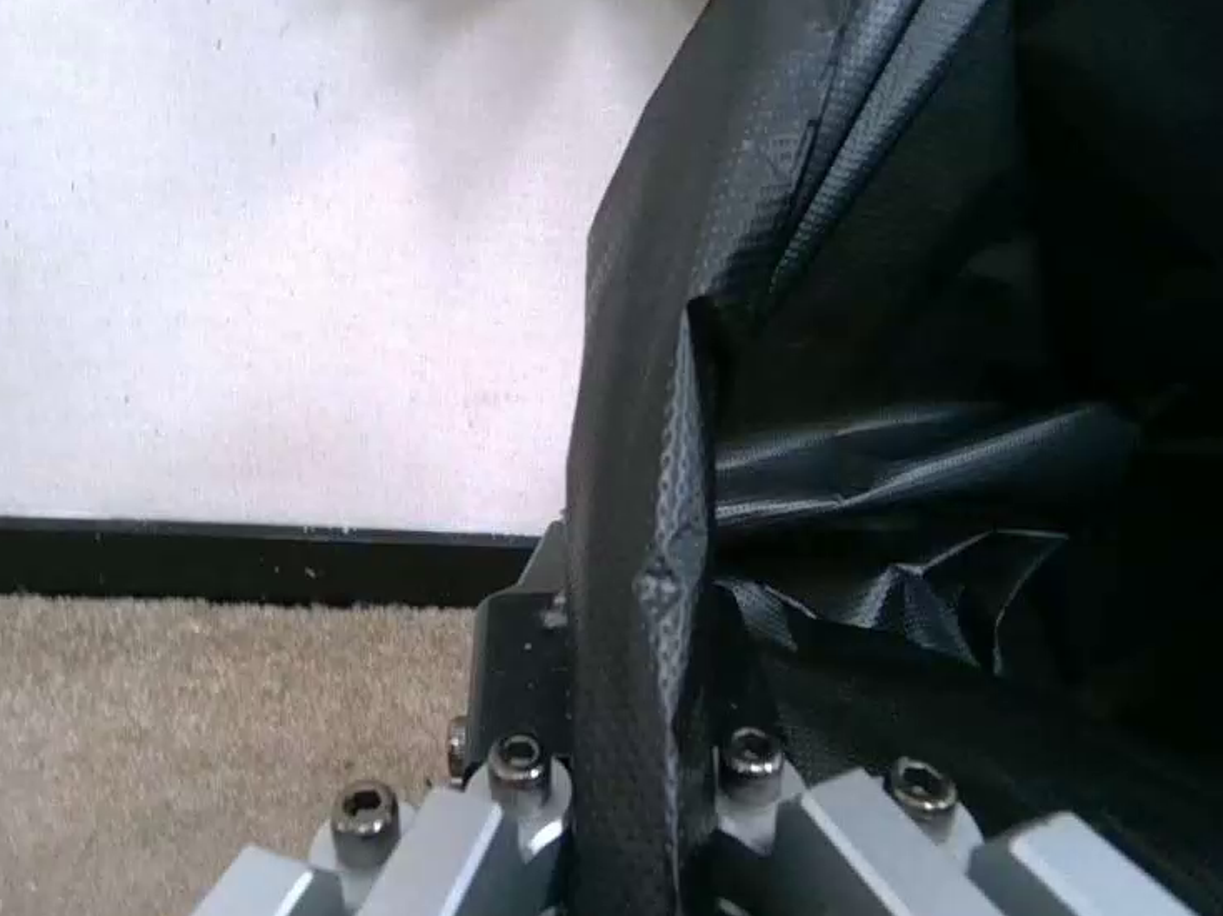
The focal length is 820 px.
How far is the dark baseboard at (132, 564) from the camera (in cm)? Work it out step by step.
Actual size ≈ 4.9 cm
Edges: (131, 595), (134, 522)
Size in the image = sqrt((134 - 131)^2 + (595 - 522)^2) = 73 px
Depth = focal length * actual size / size in the image = 820 * 4.9 / 73 = 55.0 cm
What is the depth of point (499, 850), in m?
0.090
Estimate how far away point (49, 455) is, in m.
0.534
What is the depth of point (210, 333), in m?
0.508
